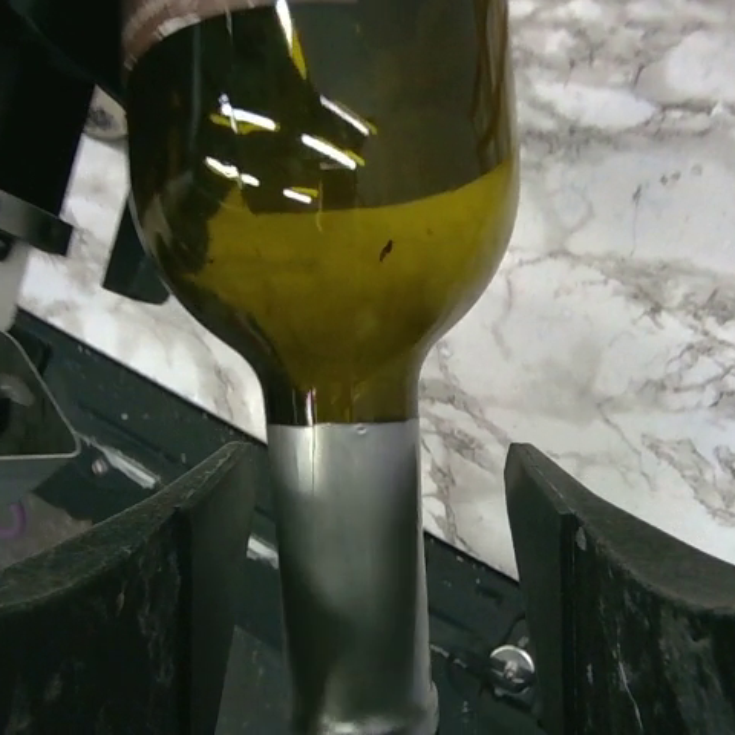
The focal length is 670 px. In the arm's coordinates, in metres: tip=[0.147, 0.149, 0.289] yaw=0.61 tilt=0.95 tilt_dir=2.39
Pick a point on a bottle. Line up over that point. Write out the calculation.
Bottle: at (323, 161)
Spot straight below the gripper: (383, 456)
Error right in the picture ≈ 0.008 m, after correcting for the viewing angle (in raw pixels, the point is left of the landing spot)
Error up in the picture ≈ 0.048 m
Picture right, in the arm's axes = (cos(yaw), sin(yaw)) = (cos(0.61), sin(0.61)) = (0.820, 0.573)
Picture up, in the arm's axes = (-sin(yaw), cos(yaw)) = (-0.573, 0.820)
Move = error right × picture right + error up × picture up = 0.008 × (0.820, 0.573) + 0.048 × (-0.573, 0.820) = (-0.021, 0.044) m
New position = tip + move = (0.147, 0.149) + (-0.021, 0.044) = (0.126, 0.193) m
Distance to move = √((-0.021)² + 0.044²) = 0.049 m
Lined up before the move (within 0.02 m)? 0.049 ≥ 0.02, so no
